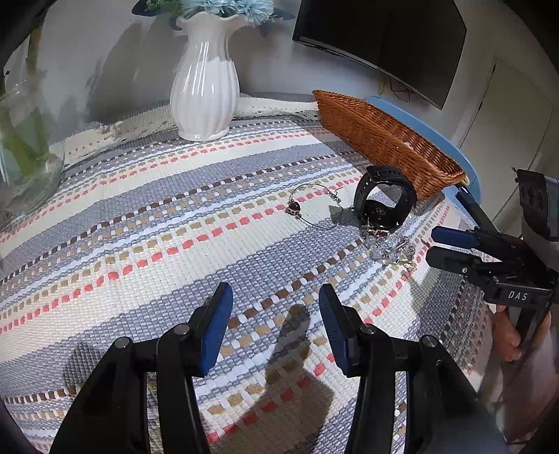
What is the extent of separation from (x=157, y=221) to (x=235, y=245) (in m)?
0.070

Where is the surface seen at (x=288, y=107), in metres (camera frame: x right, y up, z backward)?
(0.022, 0.252, -0.378)

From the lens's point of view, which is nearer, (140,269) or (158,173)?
(140,269)

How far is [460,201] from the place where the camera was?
0.321 meters

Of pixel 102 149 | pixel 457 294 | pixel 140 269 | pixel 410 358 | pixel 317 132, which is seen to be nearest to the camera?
pixel 410 358

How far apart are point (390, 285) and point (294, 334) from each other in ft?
0.305

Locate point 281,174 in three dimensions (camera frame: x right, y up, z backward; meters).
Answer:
(0.004, 0.064, -0.232)

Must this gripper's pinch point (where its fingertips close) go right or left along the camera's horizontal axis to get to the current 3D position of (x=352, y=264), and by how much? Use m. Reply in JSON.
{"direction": "right", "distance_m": 0.061}

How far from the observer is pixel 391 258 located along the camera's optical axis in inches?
7.02

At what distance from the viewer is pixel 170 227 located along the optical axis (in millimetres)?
156

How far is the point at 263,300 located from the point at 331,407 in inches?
3.25

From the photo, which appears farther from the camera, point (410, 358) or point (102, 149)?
point (102, 149)

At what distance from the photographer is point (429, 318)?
0.141 m

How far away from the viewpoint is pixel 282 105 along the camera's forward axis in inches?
14.58

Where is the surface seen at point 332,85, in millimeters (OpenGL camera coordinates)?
(146, 397, -467)

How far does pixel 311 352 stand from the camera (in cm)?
11.5

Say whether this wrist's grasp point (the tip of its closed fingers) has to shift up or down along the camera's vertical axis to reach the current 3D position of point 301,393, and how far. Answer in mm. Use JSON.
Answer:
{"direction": "down", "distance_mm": 57}

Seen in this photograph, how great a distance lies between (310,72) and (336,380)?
567mm

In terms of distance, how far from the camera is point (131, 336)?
96 mm

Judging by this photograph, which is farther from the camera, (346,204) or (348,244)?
(346,204)

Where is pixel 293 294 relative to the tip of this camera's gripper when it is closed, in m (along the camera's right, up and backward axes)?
(0.011, -0.008, -0.010)

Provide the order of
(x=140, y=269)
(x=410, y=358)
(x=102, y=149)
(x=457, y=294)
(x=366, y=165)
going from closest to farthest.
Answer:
(x=410, y=358), (x=140, y=269), (x=457, y=294), (x=102, y=149), (x=366, y=165)

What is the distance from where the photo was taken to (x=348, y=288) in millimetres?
150

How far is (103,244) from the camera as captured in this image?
13.0 cm

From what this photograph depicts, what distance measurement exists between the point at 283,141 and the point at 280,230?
0.169 m

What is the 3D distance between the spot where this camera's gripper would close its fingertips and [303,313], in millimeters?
25

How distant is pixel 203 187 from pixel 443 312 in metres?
0.260
